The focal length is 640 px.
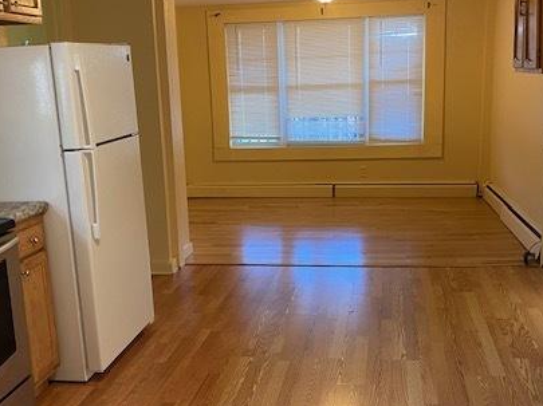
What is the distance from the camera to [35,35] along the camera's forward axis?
463 centimetres

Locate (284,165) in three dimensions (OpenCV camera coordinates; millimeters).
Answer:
(159, -444, 7597)

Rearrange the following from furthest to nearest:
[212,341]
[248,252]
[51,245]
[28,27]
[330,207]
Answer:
[330,207] → [248,252] → [28,27] → [212,341] → [51,245]

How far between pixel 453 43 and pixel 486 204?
1.78 metres

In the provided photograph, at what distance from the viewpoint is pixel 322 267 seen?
15.9ft

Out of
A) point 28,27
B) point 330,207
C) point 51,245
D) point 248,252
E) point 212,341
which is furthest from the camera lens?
point 330,207

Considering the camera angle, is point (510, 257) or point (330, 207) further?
point (330, 207)

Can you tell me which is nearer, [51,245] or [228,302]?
[51,245]

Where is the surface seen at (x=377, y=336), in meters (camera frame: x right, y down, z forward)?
(0.59, 0.74, 3.54)

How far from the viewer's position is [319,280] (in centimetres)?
454

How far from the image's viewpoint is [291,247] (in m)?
5.45

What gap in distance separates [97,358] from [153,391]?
1.09 ft

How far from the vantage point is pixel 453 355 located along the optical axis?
3.27 metres

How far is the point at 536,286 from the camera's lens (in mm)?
4236

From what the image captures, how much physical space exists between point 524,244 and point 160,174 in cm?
295

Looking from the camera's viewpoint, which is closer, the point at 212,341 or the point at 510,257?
the point at 212,341

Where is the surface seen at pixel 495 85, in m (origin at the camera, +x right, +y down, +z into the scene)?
(2.38, -1.25, 6.81)

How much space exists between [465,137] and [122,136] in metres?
4.88

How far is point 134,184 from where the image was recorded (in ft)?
11.3

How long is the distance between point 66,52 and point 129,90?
0.61 metres

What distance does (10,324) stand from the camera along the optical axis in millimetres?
2615

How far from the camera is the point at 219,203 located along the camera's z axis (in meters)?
7.43

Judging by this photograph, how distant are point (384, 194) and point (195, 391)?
481 cm
